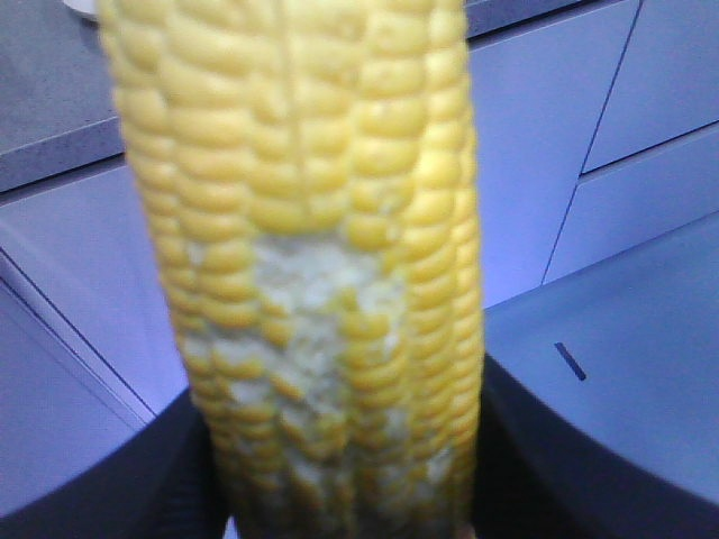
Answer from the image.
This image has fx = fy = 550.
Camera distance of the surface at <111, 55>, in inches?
2.7
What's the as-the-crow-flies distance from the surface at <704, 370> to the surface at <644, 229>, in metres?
0.378
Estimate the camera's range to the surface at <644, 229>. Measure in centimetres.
113.0
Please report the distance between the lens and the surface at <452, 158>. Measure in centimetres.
7.5
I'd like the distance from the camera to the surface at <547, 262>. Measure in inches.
42.2
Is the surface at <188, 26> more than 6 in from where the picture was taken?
nope
